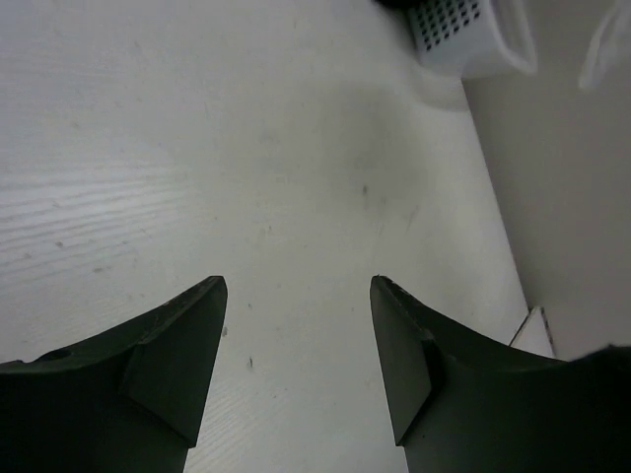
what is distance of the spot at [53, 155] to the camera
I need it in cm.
17.8 centimeters
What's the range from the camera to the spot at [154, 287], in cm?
19.9 centimeters
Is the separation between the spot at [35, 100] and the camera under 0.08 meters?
no
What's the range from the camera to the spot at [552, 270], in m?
0.660 meters
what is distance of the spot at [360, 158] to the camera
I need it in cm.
35.5 centimeters
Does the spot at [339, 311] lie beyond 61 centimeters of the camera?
no
